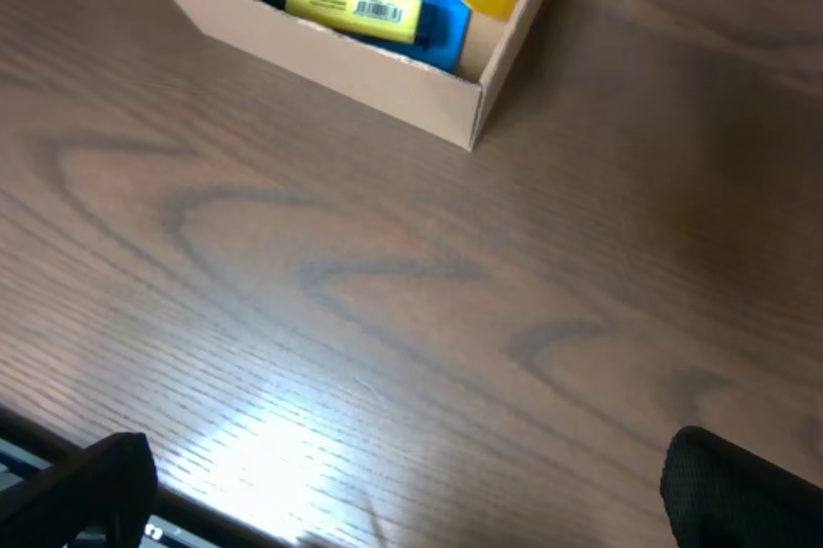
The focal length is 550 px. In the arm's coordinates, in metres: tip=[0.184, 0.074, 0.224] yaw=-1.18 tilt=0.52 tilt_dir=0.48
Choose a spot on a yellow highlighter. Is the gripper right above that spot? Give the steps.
Yellow highlighter: at (357, 10)
Where the gripper would land: (424, 363)
Offset right in the picture ≈ -0.037 m
Offset up in the picture ≈ 0.198 m
Picture right, in the arm's axes = (cos(yaw), sin(yaw)) = (cos(-1.18), sin(-1.18)) = (0.381, -0.925)
Picture up, in the arm's axes = (-sin(yaw), cos(yaw)) = (0.925, 0.381)
Move = offset right × picture right + offset up × picture up = -0.037 × (0.381, -0.925) + 0.198 × (0.925, 0.381) = (0.169, 0.110) m
New position = tip + move = (0.184, 0.074) + (0.169, 0.110) = (0.353, 0.184) m
Length of the move = √(0.169² + 0.110²) = 0.202 m
Lined up (within 0.02 m)? 0.202 ≥ 0.02, so no
